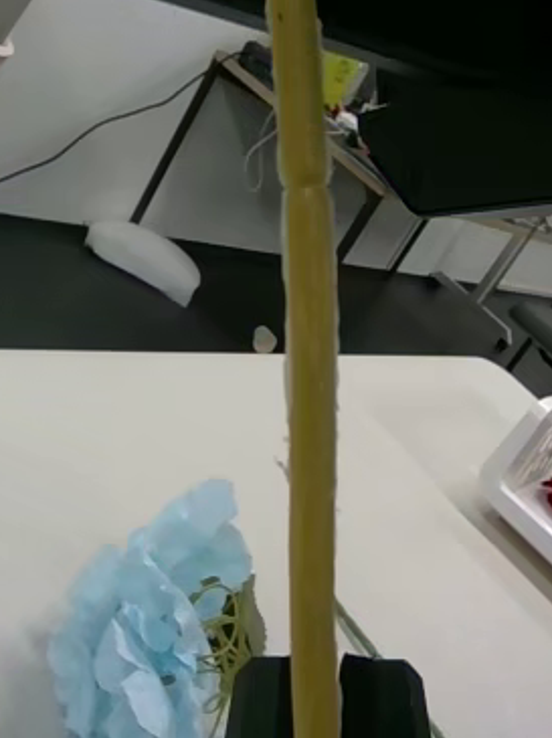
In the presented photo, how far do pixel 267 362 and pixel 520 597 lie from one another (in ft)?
1.033

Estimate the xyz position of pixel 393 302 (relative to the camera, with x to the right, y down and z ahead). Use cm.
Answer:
(53.1, -30.5, 355.3)

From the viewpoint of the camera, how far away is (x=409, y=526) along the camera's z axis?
2.225ft

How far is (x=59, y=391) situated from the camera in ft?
1.926

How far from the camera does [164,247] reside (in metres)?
2.477

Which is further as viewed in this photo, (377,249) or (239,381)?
(377,249)

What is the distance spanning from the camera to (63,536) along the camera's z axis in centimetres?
48.3

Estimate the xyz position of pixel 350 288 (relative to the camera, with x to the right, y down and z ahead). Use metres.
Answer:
(0.328, -0.357, 3.441)

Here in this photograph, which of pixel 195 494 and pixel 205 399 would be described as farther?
pixel 205 399

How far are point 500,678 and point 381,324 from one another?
273.0cm

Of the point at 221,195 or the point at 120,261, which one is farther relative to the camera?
the point at 221,195

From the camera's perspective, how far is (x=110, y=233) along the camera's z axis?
2422 mm

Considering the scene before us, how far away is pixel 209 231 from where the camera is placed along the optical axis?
2867 millimetres

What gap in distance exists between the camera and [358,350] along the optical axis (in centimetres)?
292.3

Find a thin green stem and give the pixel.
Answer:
[304, 344]

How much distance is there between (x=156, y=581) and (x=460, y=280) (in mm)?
4149

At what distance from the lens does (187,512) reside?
0.404m

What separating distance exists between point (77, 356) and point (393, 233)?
3148 millimetres
